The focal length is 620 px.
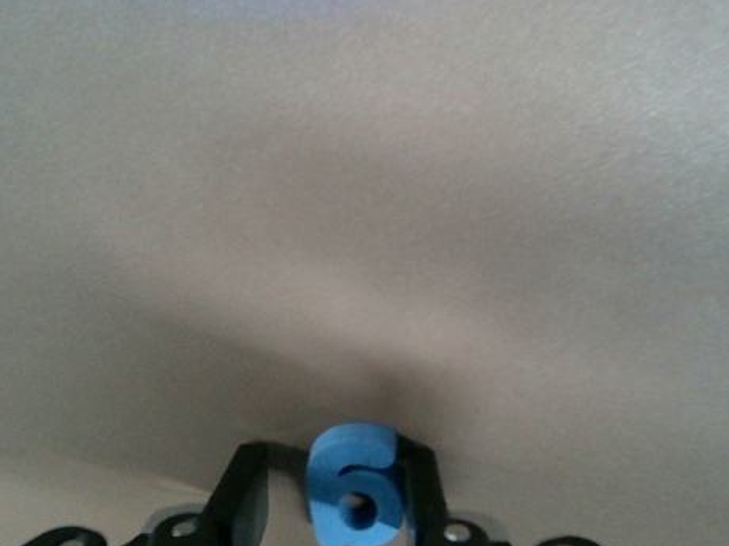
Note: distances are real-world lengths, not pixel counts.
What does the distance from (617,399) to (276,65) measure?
0.109 metres

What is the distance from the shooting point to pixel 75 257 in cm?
14.2

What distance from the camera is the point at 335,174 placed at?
0.132 m

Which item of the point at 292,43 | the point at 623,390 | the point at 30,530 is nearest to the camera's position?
the point at 292,43

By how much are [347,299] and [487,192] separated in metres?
0.040

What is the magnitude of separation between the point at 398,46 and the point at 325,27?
0.015 meters

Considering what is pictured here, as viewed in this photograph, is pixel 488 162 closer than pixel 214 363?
Yes

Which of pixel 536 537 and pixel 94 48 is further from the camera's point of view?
pixel 536 537

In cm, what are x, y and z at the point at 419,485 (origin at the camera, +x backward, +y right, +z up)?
(-13.9, 1.2, -4.8)

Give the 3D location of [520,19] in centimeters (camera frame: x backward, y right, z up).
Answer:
(-11.9, 3.1, 5.0)

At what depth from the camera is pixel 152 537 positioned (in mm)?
116

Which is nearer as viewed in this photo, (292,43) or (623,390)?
(292,43)

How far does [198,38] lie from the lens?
0.406ft

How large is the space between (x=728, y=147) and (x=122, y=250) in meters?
0.133

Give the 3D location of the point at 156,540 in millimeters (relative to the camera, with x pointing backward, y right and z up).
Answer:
(-114, -39, -50)

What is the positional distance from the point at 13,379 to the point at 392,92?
11.7 centimetres

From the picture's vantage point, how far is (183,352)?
0.149m

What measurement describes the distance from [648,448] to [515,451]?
0.107 feet

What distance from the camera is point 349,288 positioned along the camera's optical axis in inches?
5.54

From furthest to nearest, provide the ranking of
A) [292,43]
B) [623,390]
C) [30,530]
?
1. [30,530]
2. [623,390]
3. [292,43]

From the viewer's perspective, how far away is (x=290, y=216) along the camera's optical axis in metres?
0.136

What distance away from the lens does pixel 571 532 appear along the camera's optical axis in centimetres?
16.1

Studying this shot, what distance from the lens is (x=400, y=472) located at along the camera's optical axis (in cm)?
15.2
